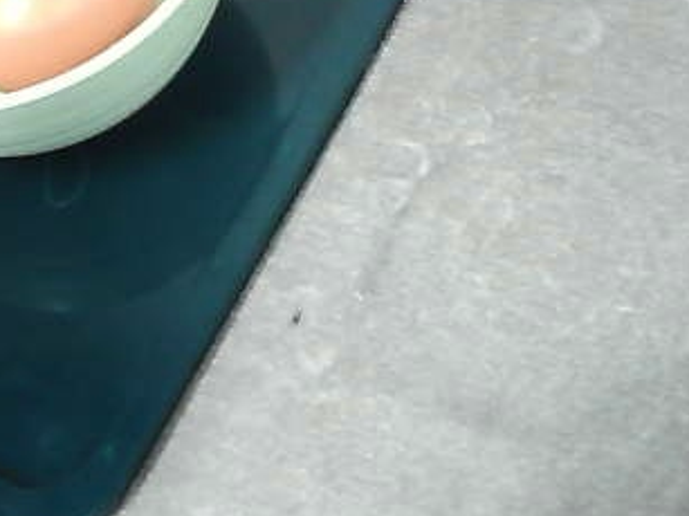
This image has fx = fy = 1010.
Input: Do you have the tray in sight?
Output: yes
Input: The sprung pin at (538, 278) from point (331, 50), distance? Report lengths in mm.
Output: This photo doesn't show any sprung pin.
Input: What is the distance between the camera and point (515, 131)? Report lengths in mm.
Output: roughly 298 millimetres
